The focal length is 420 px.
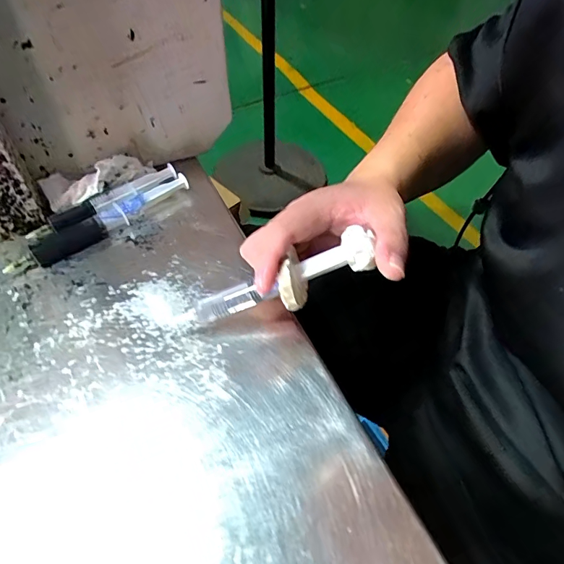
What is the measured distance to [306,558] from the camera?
227 millimetres

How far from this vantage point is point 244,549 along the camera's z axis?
229mm

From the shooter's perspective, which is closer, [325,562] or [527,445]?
[325,562]

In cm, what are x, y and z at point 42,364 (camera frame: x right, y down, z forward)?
(-16.9, 5.8, 29.5)

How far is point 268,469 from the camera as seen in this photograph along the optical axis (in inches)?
10.05

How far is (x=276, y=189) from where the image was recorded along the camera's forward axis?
5.533 ft

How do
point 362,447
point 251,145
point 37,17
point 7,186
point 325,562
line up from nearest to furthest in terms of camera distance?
point 325,562 → point 362,447 → point 37,17 → point 7,186 → point 251,145

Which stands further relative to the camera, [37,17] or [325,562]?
[37,17]

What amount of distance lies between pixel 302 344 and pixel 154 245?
0.529ft

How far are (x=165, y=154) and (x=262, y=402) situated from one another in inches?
10.92

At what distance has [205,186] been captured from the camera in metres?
0.431

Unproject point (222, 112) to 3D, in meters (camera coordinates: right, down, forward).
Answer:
(-0.061, -0.174, 0.431)

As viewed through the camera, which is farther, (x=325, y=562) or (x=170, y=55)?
(x=170, y=55)

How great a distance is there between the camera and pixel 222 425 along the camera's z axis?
272mm

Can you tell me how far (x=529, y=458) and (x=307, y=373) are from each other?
150mm

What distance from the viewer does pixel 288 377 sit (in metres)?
0.290

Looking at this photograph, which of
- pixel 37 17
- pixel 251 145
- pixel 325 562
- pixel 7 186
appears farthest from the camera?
pixel 251 145

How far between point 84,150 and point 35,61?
84 millimetres

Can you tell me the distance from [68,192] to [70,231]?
0.035 m

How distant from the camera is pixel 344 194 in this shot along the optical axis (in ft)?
0.930

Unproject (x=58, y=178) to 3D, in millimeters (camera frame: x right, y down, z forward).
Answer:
(-202, -94, 379)

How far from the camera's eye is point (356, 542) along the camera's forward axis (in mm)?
234

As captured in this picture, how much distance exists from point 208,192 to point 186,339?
0.590ft
